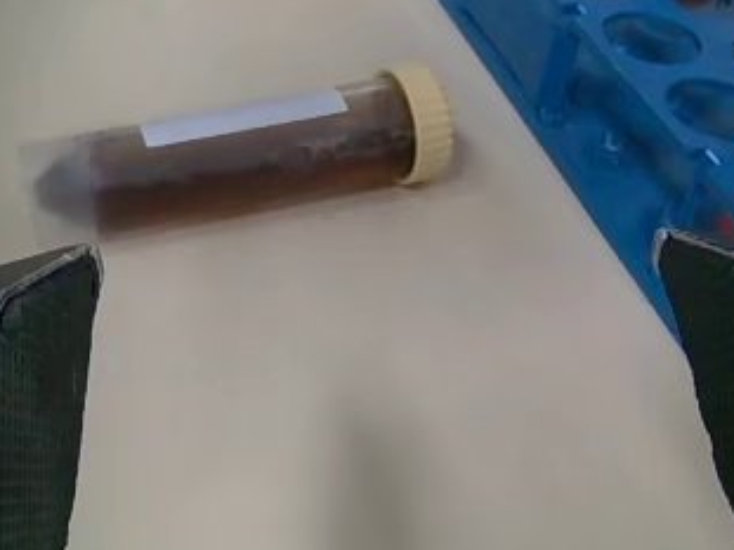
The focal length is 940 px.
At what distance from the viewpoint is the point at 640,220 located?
0.858ft

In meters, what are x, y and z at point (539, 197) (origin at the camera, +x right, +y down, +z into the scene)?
(0.051, -0.023, 0.279)

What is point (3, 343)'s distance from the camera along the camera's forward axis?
0.241ft

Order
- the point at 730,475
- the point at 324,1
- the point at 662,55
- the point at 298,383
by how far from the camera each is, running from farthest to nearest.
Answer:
the point at 324,1 > the point at 662,55 > the point at 298,383 > the point at 730,475

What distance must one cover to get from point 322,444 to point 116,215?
8.1 cm

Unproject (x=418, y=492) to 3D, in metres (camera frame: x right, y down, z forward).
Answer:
(0.011, 0.046, 0.200)

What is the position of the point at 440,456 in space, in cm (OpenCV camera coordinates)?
(1.6, 4.0, 20.8)

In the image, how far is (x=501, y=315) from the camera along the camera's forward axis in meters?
0.242

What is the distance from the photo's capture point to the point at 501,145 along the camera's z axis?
0.295 meters

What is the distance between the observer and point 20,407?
0.246 feet

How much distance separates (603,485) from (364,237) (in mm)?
91

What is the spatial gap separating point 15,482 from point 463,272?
0.614 ft

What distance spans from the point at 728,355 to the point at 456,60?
0.250 m

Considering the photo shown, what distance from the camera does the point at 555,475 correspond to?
0.208 meters

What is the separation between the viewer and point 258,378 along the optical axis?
217mm

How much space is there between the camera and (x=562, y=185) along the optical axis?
0.284 m

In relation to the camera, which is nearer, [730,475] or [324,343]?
[730,475]

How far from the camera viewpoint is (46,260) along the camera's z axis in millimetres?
93

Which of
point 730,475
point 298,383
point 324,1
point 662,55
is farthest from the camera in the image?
point 324,1

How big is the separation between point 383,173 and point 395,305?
4.4 cm

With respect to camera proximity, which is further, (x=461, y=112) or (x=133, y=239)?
(x=461, y=112)

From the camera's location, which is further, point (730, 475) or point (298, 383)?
point (298, 383)

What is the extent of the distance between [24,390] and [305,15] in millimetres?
277
